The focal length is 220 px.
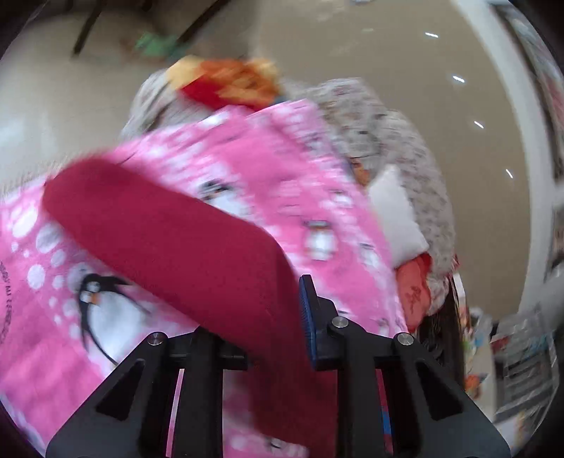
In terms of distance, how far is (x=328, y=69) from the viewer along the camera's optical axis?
0.87 m

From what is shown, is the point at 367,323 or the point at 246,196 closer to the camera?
the point at 246,196

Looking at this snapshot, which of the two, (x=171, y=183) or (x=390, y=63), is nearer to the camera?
(x=171, y=183)

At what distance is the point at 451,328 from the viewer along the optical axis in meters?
0.97

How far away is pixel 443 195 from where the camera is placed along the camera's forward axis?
0.79 metres

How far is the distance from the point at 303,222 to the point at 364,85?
0.82 m

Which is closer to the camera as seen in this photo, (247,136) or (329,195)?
(247,136)

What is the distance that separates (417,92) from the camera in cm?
73.6

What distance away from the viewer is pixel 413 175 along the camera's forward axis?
77.6 cm

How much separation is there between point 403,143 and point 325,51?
0.64 meters

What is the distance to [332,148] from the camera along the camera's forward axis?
1.494 ft

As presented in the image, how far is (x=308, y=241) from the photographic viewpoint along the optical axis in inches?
9.45

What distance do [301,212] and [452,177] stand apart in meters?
1.12

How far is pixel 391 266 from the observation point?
1.334 feet

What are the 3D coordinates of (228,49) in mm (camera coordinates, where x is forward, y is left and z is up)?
(984, 315, 1143)

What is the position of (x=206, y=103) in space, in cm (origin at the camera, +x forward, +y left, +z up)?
(28.2, 11.2, 19.8)

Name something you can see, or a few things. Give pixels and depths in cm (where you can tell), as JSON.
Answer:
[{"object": "red garment", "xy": [176, 239]}, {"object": "blanket", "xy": [282, 169], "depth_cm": 24.5}]

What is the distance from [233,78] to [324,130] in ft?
0.80
